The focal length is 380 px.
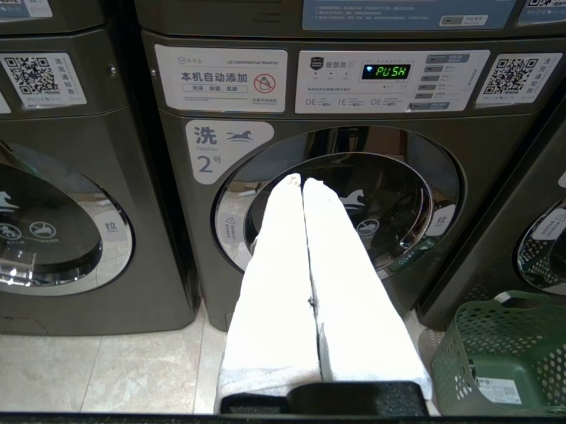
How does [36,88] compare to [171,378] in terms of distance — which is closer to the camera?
[36,88]

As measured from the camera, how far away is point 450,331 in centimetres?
108.0

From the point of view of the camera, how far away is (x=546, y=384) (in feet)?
3.878

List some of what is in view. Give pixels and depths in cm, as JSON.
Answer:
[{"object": "pale tiled floor", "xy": [66, 371], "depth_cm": 119.7}, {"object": "green laundry basket", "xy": [525, 353], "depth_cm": 124.2}]

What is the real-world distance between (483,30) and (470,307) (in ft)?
2.546

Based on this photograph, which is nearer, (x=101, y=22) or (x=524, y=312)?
(x=101, y=22)

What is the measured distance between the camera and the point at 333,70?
58.5 cm

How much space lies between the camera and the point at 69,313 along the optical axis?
113.4 cm

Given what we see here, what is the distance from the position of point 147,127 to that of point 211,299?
585 mm

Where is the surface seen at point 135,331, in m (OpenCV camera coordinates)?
(-0.489, 0.397, 1.262)

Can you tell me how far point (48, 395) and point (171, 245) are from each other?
2.171 ft

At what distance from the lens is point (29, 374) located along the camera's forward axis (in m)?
1.185

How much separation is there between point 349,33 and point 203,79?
0.221 metres

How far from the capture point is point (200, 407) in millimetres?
1145

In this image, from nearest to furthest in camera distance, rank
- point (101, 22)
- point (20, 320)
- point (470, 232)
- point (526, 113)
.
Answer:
point (101, 22) < point (526, 113) < point (470, 232) < point (20, 320)

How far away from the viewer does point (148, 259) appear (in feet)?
3.206

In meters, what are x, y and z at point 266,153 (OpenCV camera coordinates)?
(-0.032, -0.105, 0.711)

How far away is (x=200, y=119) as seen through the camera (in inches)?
25.48
